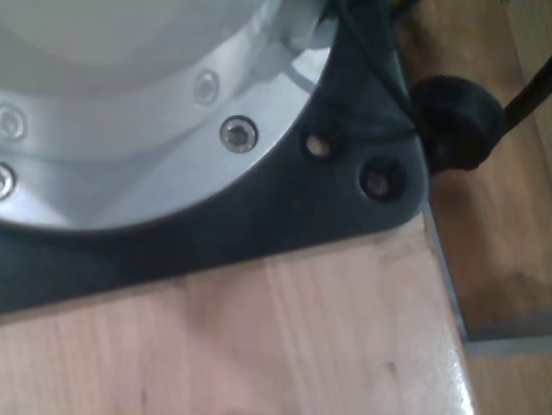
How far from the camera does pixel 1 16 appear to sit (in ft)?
0.262

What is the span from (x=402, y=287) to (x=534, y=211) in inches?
31.78

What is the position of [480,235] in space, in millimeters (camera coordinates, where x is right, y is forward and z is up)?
(240, 936, -33)

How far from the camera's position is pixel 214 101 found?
12.3 centimetres

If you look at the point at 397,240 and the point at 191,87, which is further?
the point at 397,240

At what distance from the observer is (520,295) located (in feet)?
3.049

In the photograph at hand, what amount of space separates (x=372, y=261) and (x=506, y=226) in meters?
0.790

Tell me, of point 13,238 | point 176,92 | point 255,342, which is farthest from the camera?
point 255,342

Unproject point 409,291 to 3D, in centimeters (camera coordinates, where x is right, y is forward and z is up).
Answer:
(3.3, 19.3, -2.1)

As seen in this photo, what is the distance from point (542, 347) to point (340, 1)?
44.9 centimetres

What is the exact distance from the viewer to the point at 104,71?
96 mm

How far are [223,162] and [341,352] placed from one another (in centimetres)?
5.8

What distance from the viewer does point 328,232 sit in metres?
0.188

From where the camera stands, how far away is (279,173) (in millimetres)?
174

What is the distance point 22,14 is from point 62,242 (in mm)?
88

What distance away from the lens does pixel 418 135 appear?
19.5 centimetres

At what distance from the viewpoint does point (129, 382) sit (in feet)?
0.581

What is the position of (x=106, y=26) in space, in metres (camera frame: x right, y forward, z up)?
(-0.018, 0.085, 0.020)

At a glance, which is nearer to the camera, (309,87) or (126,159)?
(126,159)

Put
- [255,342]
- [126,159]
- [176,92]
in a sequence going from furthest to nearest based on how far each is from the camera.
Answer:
[255,342] → [126,159] → [176,92]

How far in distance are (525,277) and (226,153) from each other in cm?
83.8

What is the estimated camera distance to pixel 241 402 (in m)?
0.181

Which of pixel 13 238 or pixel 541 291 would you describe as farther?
pixel 541 291
